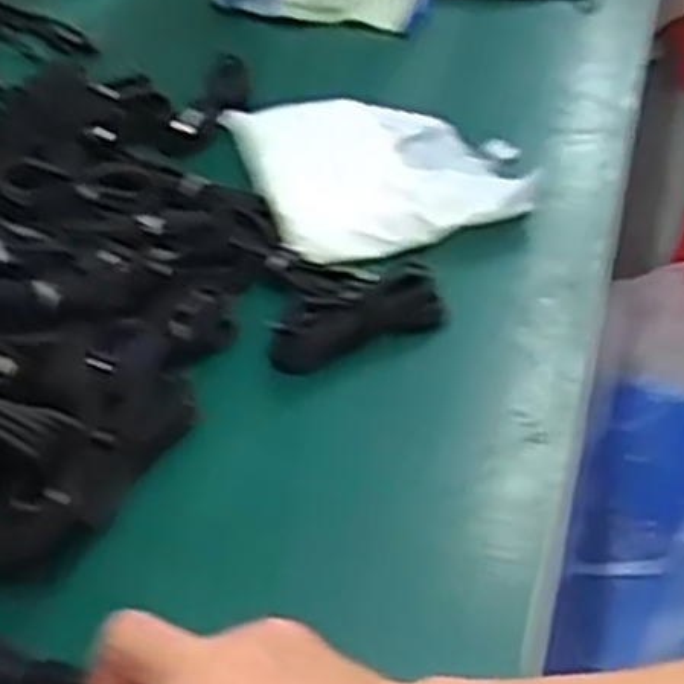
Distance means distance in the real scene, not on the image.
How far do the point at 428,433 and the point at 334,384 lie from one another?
0.06 m

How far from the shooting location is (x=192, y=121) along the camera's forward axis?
0.88m

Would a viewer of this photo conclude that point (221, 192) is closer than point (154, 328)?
No

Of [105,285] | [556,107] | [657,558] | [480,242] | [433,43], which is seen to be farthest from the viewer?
[657,558]

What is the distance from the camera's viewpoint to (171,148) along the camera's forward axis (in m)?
0.85

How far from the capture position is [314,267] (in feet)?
2.49

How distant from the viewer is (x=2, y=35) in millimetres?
992

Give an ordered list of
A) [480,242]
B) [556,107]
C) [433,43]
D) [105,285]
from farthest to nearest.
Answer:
[433,43] → [556,107] → [480,242] → [105,285]

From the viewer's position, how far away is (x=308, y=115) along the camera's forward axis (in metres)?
0.86

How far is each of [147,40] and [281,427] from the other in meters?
0.53

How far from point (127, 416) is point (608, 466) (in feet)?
3.32

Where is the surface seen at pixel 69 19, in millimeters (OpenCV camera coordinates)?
(-236, -279, 1048)

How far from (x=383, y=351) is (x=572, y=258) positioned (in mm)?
162

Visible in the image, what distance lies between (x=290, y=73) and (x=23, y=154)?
46.3cm

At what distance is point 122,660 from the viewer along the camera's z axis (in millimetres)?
436

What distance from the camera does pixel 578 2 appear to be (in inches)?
47.36

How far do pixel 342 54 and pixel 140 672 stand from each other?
786mm

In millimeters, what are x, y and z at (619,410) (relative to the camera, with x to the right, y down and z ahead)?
(358, 89, 1568)

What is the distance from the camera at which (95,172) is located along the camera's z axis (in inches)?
28.91

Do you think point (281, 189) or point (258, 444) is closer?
point (258, 444)

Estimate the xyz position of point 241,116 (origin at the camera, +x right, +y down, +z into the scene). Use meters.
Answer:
(-0.074, -0.166, 0.891)

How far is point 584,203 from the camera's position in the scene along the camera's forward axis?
0.86 m

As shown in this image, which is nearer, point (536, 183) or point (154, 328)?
point (154, 328)
